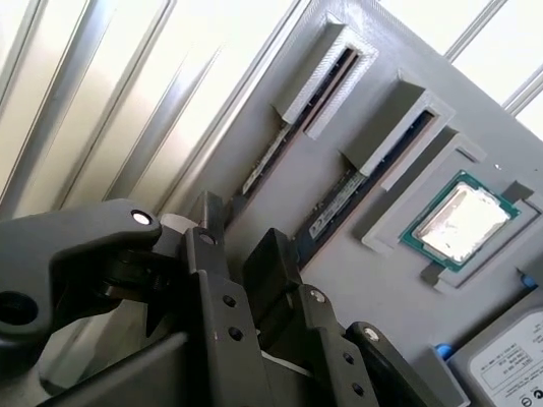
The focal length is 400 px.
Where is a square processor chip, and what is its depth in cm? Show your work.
Position in the image: (466, 214)
Edge pixels: (430, 257), (489, 191)
Apparent size = sqrt((489 - 430)**2 + (257 - 191)**2) = 89 px
True size ~ 3.6 cm
Distance = focal length * true size / apparent size = 400 * 3.6 / 89 = 16.2 cm
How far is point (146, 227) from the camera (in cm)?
10.6
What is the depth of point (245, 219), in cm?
18.3
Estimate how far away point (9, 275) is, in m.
0.067
